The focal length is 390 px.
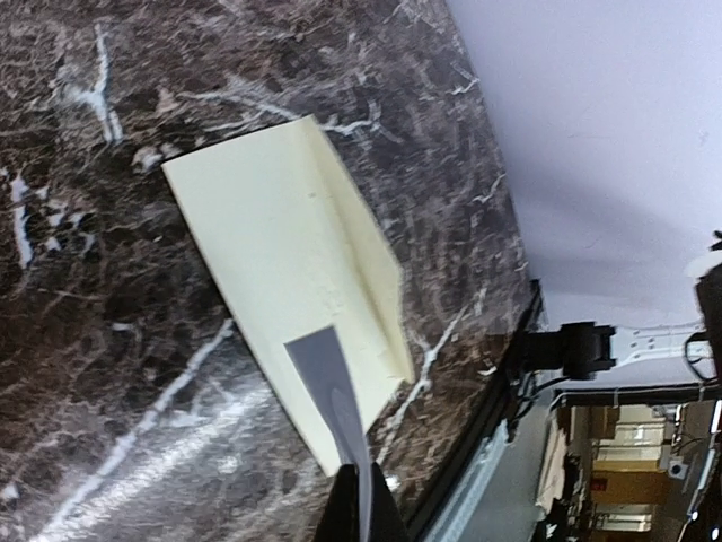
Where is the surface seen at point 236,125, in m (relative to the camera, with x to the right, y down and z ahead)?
(-0.069, -0.088, 0.214)

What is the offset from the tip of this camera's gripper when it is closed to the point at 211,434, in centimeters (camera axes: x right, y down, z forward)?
(-7.5, 3.0, 8.8)

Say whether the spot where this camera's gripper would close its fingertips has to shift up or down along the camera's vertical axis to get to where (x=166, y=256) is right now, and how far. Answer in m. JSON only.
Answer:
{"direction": "up", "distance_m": 0.062}

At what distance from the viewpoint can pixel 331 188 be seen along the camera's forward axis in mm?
267

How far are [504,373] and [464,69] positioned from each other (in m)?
0.479

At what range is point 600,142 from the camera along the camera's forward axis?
22.79 inches

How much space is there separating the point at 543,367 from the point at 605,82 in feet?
1.675

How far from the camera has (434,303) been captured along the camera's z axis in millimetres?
374

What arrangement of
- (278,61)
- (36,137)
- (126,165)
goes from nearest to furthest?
(36,137) → (126,165) → (278,61)

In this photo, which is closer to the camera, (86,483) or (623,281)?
(86,483)

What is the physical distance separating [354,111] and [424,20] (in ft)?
0.953

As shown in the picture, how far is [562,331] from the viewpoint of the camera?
521 millimetres

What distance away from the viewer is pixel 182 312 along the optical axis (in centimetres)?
17.8

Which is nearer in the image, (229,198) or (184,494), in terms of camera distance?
(184,494)

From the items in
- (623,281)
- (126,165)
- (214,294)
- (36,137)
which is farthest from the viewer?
(623,281)

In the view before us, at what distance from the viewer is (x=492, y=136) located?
0.610 metres

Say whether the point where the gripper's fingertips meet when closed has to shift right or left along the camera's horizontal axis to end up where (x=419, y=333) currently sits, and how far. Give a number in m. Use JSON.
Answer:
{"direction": "right", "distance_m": 0.059}

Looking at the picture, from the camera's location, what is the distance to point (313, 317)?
24.2 centimetres

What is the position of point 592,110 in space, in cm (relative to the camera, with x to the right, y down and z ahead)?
(43.8, -29.4, 56.6)

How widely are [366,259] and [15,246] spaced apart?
0.221 metres

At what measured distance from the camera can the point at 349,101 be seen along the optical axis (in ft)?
0.993

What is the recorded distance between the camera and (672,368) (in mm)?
609

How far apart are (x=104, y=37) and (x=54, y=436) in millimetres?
193

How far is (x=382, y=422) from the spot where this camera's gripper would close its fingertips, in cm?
21.1

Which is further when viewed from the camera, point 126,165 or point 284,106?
point 284,106

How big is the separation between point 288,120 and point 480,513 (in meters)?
0.500

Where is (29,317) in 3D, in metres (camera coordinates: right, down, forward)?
(-0.132, 0.019, 0.120)
